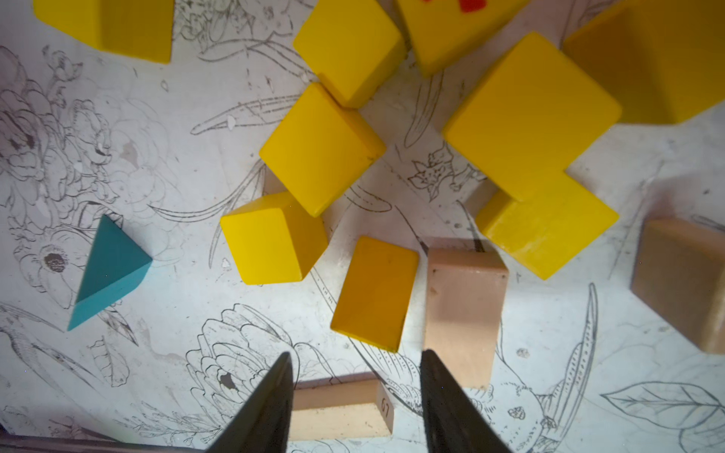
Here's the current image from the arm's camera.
Query: To point the jaws dead-on at the flat yellow block, how much should they move horizontally and vertically in the end effector's frame, in m? Return JSON. Positive means left and up.
Result: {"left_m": -0.008, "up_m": 0.012}
Query: How far is the tan bar displaced sideways from the gripper fingers, in m? Return JSON. Positive means left.
Result: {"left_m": 0.011}
Query: by how far is the tan bar above or below the gripper axis in the wrist cam image
Give it in m. Return JSON. Use signs: + is up.
Result: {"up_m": -0.066}
Query: Suppose you drive the end effector forward by 0.0094 m. Would you still come up short of the tan bar? Return JSON.
Result: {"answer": true}
